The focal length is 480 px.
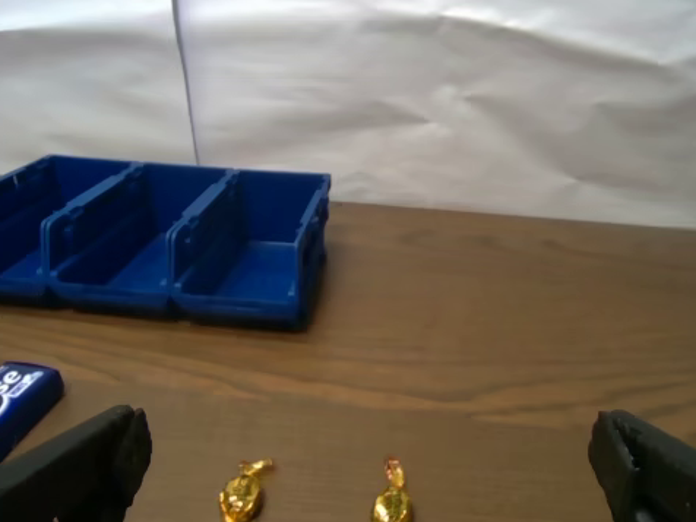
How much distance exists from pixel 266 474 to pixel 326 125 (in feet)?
1.31

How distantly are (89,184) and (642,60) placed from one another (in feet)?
1.93

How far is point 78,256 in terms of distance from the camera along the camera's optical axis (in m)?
0.40

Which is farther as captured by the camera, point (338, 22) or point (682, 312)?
point (338, 22)

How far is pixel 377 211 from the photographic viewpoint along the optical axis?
0.59 m

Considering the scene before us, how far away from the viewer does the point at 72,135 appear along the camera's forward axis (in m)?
0.62

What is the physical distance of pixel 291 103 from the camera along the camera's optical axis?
55.4 cm

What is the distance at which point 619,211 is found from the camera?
0.57m

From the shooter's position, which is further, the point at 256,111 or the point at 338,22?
the point at 256,111

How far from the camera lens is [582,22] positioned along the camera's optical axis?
1.566 feet

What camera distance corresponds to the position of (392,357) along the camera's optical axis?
36.3 centimetres

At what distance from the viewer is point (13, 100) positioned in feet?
2.01

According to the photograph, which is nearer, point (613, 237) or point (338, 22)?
point (338, 22)

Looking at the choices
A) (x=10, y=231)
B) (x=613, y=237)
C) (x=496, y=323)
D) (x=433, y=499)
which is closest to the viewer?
(x=433, y=499)

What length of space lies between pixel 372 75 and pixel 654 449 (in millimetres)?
510

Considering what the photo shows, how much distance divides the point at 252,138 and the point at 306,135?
0.07 metres

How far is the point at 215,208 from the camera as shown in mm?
419

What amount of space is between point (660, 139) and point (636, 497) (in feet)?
1.85

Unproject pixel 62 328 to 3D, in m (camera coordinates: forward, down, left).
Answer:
(0.389, 0.053, 0.225)

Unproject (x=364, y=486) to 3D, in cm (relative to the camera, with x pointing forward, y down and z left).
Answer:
(26.9, 12.8, -1.0)

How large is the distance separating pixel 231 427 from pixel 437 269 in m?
0.26

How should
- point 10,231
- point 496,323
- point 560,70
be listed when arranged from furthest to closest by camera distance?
1. point 560,70
2. point 10,231
3. point 496,323

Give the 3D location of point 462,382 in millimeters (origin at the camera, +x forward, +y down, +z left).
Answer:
(340, 88, -83)
